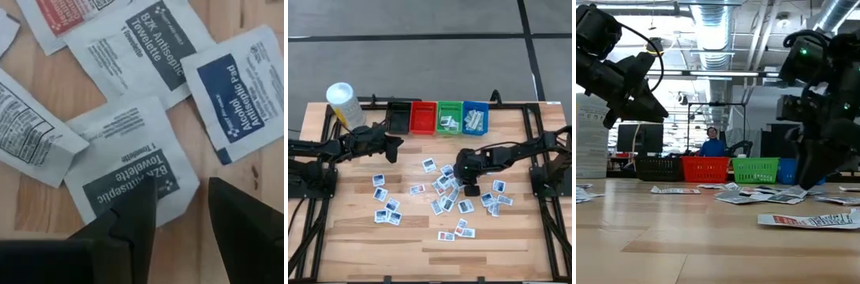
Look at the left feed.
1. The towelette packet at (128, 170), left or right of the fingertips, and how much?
2.3 centimeters to the left
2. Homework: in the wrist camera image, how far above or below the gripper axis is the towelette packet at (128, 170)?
0.7 centimeters up
